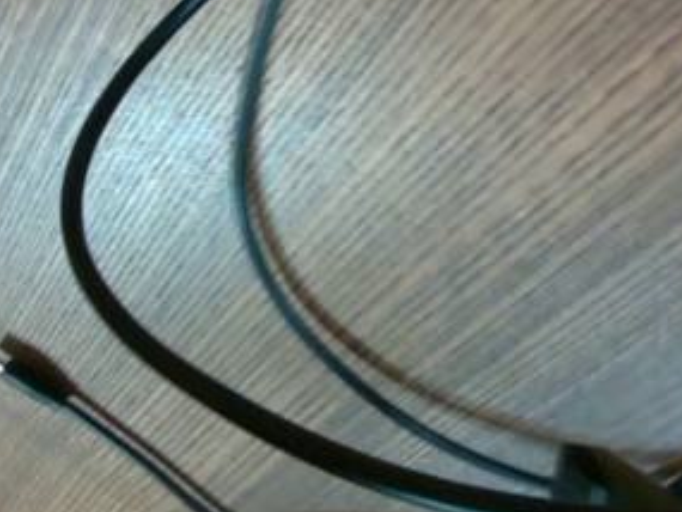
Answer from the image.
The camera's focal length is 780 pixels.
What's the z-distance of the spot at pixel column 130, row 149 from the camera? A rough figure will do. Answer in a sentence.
The range from the camera to the spot at pixel column 130, row 149 is 19 centimetres.
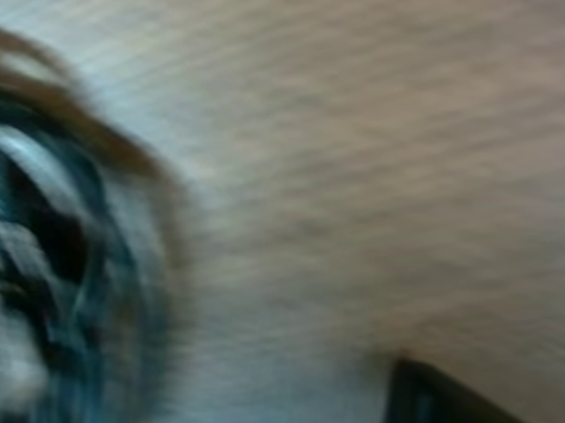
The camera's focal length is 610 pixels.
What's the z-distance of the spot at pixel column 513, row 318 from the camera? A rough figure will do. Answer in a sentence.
The range from the camera to the spot at pixel column 513, row 318 is 10 centimetres.
